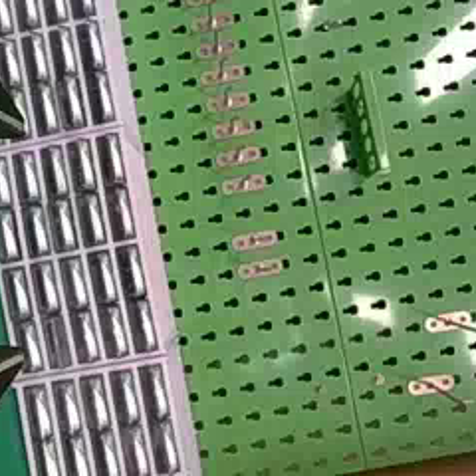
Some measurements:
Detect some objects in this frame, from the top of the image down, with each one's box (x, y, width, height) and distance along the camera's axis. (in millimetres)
1. silver metal piece: [198, 40, 40, 20], 763 mm
2. silver metal piece: [200, 65, 46, 22], 760 mm
3. silver metal piece: [214, 119, 44, 22], 756 mm
4. silver metal piece: [69, 139, 28, 51], 610 mm
5. silver metal piece: [216, 147, 46, 22], 753 mm
6. silver metal piece: [16, 151, 26, 49], 614 mm
7. silver metal piece: [222, 175, 46, 19], 752 mm
8. silver metal piece: [52, 200, 25, 52], 610 mm
9. silver metal piece: [26, 206, 26, 50], 611 mm
10. silver metal piece: [232, 230, 46, 22], 749 mm
11. silver metal piece: [238, 258, 46, 22], 747 mm
12. silver metal piece: [34, 264, 26, 49], 610 mm
13. silver metal piece: [8, 270, 24, 49], 609 mm
14. silver metal piece: [409, 375, 47, 22], 724 mm

